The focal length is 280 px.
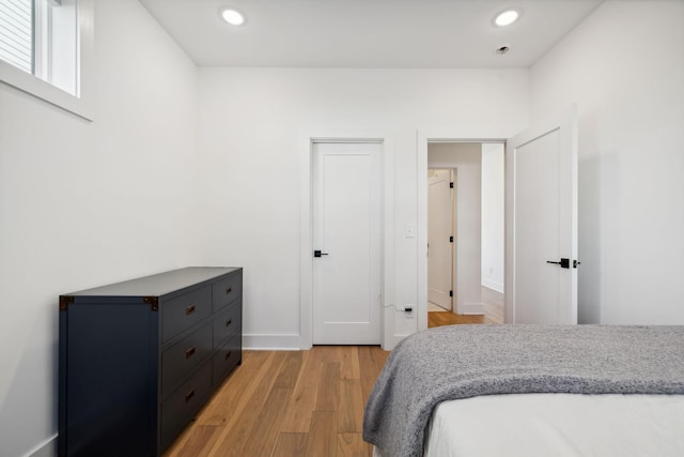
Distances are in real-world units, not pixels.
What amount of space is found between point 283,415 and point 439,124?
8.65ft

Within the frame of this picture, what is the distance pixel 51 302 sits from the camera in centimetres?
132

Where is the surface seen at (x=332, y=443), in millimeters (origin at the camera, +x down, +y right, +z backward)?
(1119, -47, -1468)

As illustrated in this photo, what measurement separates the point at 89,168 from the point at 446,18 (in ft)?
8.05

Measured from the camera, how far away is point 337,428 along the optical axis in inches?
62.1

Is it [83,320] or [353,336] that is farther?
[353,336]

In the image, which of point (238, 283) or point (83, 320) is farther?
point (238, 283)

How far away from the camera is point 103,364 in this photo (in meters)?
1.31

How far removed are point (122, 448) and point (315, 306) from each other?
1645 mm

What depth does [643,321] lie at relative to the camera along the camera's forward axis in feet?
5.39

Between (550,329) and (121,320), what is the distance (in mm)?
1870

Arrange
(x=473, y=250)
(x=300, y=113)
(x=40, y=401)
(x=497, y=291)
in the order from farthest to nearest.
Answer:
(x=497, y=291)
(x=473, y=250)
(x=300, y=113)
(x=40, y=401)

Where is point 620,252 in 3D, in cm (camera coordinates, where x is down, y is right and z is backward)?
(15, 177, -179)

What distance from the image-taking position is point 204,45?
7.71 feet

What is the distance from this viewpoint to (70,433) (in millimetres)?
1314

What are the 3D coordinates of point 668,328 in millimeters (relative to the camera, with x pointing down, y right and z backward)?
(401, 1318, -1137)

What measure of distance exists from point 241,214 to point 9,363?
1687 mm

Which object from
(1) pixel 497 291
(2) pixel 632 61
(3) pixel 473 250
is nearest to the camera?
(2) pixel 632 61

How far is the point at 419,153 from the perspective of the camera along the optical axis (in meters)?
2.65

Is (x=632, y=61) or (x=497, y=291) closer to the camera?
(x=632, y=61)

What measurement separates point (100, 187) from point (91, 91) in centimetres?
52

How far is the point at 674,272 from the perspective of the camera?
151 cm

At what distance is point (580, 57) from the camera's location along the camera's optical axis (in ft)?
6.85
